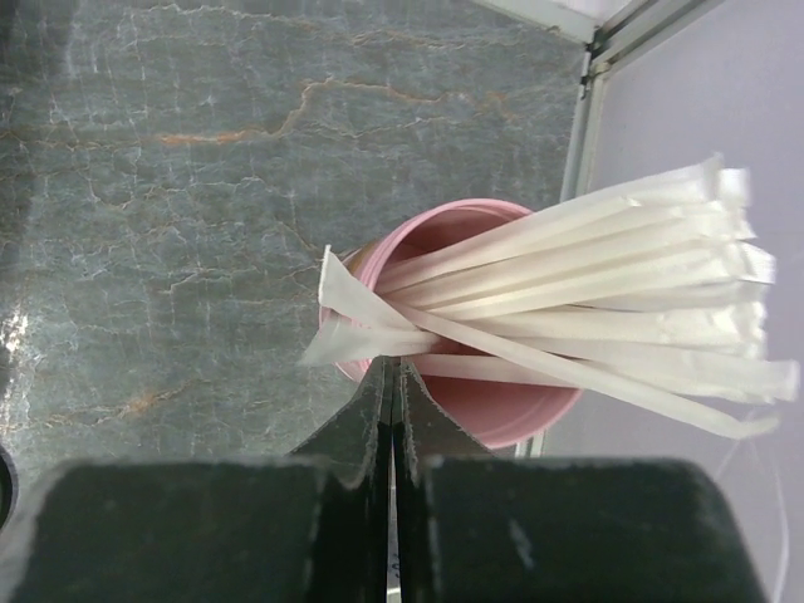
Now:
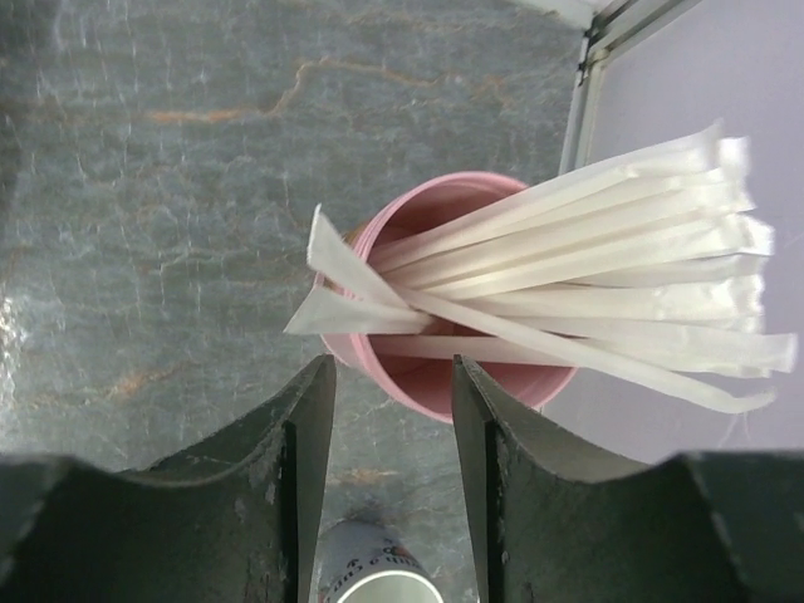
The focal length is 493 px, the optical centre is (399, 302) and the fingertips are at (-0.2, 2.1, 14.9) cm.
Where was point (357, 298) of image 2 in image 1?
[364, 326]
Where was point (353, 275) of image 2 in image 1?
[361, 306]
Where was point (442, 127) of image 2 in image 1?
[446, 144]
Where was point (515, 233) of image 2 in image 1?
[520, 256]
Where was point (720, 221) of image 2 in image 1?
[721, 249]
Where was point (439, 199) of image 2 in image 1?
[445, 221]
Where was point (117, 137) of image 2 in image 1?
[127, 160]
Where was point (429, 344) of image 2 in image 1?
[433, 363]
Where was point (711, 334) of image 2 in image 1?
[714, 359]
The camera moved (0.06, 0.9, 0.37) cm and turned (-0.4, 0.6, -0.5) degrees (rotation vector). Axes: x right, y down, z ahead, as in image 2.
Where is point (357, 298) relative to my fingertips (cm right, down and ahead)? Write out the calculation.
Same point in image 1: (364, 326)
Lens distortion: small
Without the rotation = (364, 326) rotated by (0.4, -0.6, 0.5) degrees = (359, 322)
Shift in y = 322 - 298 = 24 px
Pixels from centre = 322 - 302 = 20 px
Depth = (focal length * move down - pixels from centre * move ahead) / shift = (493 * 0.9 - 20 * 0.37) / 24 = (443.7 - 7.4) / 24 = 436.3 / 24 = 18.2 cm
Right of the camera = (x - centre x) * depth / focal length = (357 - 399) * 18.2 / 493 = -1.6 cm
Down from the camera = (y - centre y) * depth / focal length = (298 - 302) * 18.2 / 493 = -0.1 cm
From the fingertips = (right, down, depth) - fingertips = (-1.6, -0.1, 18.2) - (-0.2, 2.1, 14.9) = (-1.4, -2.2, 3.3) cm
Between the fingers? no
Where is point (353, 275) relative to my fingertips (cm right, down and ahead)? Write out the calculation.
Same point in image 1: (361, 306)
Lens distortion: small
Without the rotation = (361, 306) rotated by (0.4, -0.6, 0.5) degrees = (356, 302)
Shift in y = 302 - 275 = 27 px
Pixels from centre = 302 - 302 = 0 px
Depth = (focal length * move down - pixels from centre * move ahead) / shift = (493 * 0.9 - 0 * 0.37) / 27 = (443.7 - 0) / 27 = 443.7 / 27 = 16.4 cm
Right of the camera = (x - centre x) * depth / focal length = (353 - 399) * 16.4 / 493 = -1.5 cm
Down from the camera = (y - centre y) * depth / focal length = (275 - 302) * 16.4 / 493 = -0.9 cm
From the fingertips = (right, down, depth) - fingertips = (-1.5, -0.9, 16.4) - (-0.2, 2.1, 14.9) = (-1.3, -3.0, 1.5) cm
Between the fingers? no
